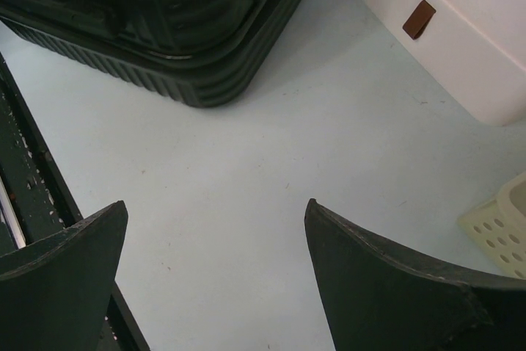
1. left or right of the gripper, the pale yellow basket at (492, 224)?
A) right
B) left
A)
